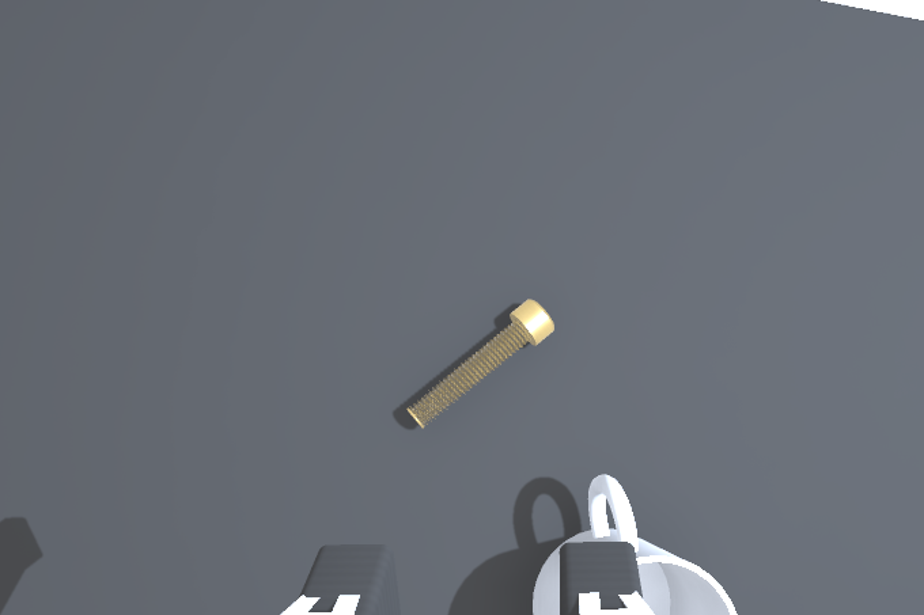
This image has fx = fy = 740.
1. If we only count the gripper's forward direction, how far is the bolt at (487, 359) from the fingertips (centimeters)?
31.8 cm
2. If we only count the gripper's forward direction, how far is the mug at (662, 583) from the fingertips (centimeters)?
27.8 cm
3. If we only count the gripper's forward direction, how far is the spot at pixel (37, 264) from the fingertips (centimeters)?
31.9 cm
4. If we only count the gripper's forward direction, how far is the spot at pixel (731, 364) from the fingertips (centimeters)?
35.8 cm
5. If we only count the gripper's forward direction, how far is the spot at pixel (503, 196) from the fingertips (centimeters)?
38.8 cm
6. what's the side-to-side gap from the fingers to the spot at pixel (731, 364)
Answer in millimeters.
129 mm right
